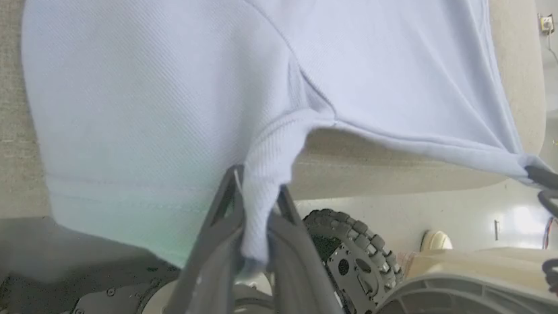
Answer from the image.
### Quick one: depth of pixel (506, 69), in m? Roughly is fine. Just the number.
0.44

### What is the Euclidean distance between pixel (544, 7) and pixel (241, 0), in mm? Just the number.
2667

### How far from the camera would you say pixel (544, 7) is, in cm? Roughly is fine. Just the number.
210

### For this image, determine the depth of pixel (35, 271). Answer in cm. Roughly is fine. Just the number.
39

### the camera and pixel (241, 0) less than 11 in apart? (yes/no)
Yes

